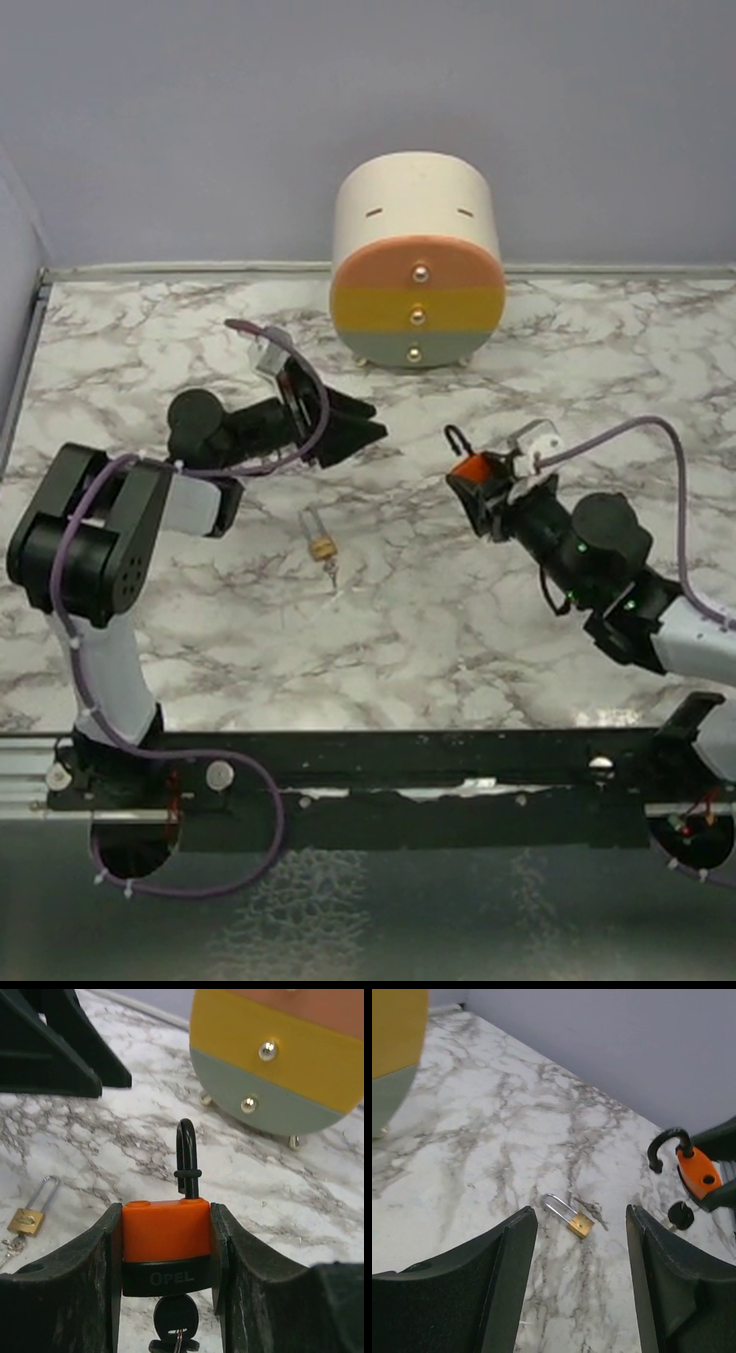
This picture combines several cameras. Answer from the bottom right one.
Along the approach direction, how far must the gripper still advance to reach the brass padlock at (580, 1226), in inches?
4

